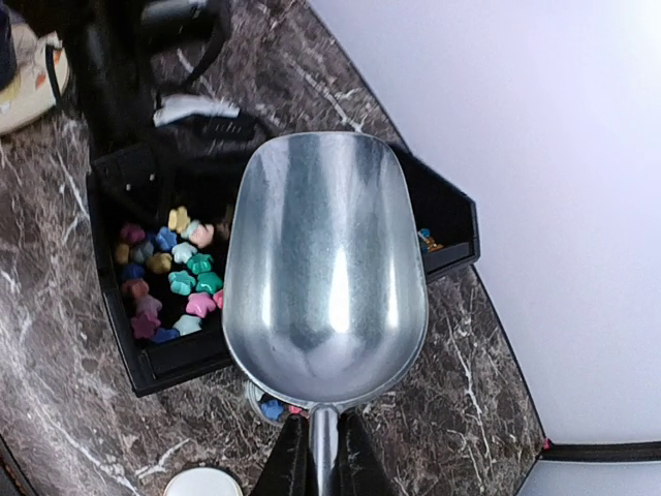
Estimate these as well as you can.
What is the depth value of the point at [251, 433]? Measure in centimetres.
Approximately 34.2 centimetres.
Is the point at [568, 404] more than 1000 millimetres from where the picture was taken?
Nope.
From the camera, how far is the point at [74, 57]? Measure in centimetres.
Approximately 18.0 centimetres.
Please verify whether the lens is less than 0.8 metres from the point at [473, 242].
Yep.
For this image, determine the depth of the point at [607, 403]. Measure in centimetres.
Approximately 48.1 centimetres.
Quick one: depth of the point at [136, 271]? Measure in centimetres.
Approximately 26.4 centimetres.
